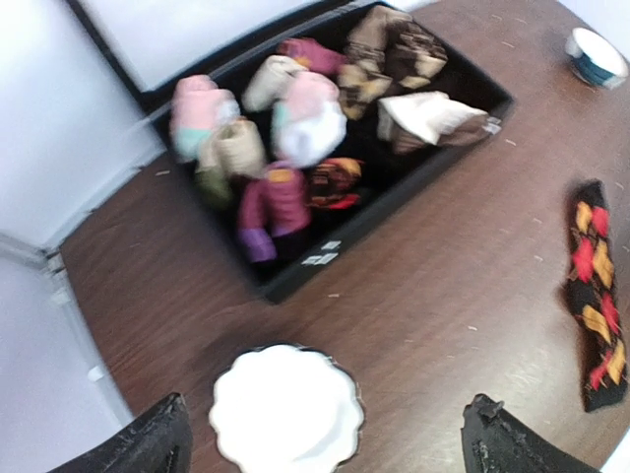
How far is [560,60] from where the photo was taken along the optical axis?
434 mm

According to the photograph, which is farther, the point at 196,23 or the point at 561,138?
the point at 561,138

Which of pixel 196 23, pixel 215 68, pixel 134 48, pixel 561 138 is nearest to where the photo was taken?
pixel 134 48

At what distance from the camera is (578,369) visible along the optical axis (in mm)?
298

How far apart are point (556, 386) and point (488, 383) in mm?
95

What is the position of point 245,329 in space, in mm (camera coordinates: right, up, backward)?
(-82, -87, -334)

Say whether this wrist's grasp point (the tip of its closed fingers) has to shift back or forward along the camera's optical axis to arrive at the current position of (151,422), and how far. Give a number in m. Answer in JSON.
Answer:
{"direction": "back", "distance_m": 0.019}

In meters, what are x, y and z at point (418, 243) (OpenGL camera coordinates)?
(0.104, 0.003, -0.351)

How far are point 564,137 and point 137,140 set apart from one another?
1.986ft

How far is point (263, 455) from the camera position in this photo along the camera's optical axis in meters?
0.263

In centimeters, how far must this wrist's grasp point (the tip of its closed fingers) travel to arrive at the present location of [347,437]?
20.8

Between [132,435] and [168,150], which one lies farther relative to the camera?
[168,150]

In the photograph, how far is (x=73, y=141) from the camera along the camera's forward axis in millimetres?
305

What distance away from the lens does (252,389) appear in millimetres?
281

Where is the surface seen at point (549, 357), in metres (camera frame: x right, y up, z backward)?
(0.259, -0.127, -0.306)

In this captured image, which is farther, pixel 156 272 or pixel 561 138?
pixel 561 138

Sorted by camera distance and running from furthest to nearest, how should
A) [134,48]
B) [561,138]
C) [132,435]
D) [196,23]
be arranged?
[561,138] > [196,23] > [134,48] > [132,435]

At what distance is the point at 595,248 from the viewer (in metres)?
0.331

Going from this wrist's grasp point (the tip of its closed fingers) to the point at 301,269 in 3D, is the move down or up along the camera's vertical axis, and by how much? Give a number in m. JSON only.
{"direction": "up", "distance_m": 0.033}

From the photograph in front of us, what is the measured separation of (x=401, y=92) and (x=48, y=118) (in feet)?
1.330

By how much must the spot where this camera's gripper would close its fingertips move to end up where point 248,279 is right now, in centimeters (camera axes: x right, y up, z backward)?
(-6.4, 2.5, -18.1)

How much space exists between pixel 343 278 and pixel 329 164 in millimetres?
119

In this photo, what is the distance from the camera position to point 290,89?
1.012 feet

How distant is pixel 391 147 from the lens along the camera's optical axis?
33.6cm

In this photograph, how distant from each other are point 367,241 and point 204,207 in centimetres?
17.3

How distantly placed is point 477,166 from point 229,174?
0.293 meters

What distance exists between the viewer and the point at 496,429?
0.240 feet
